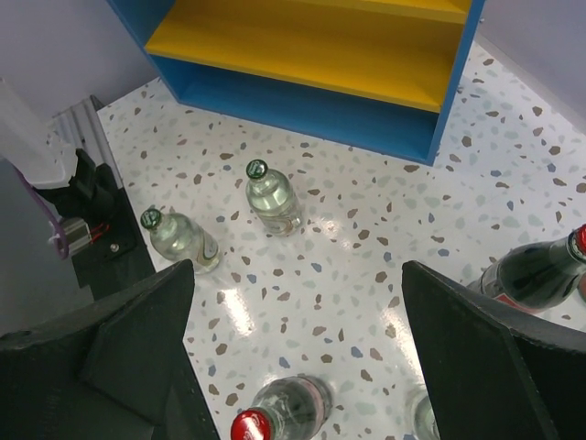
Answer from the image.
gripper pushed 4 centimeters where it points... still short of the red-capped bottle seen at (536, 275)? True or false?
true
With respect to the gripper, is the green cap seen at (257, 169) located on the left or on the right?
left
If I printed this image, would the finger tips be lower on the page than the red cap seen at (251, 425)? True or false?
false
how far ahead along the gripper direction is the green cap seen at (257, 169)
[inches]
9.8 inches
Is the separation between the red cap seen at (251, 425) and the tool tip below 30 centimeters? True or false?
true
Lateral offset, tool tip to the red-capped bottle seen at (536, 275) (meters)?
right: 0.200 meters
